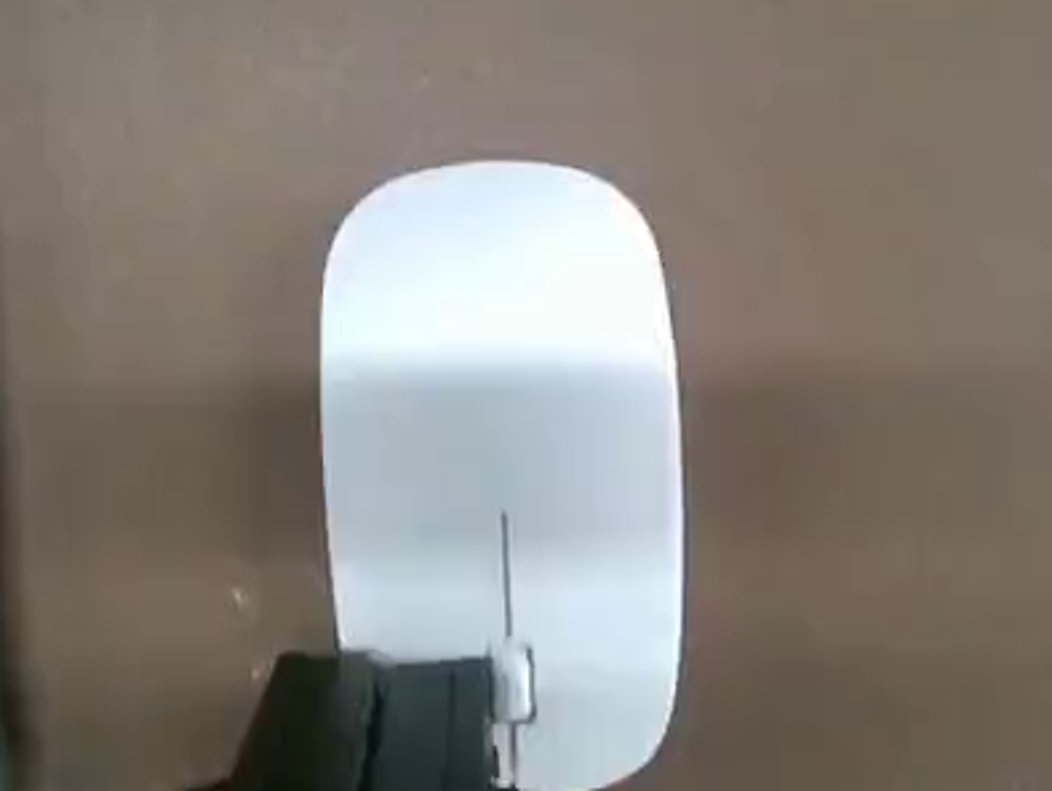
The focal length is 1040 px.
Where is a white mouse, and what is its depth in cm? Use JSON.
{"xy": [503, 455], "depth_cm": 17.1}
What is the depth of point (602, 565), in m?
0.173
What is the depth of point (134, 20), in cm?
17.7
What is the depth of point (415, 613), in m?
0.174
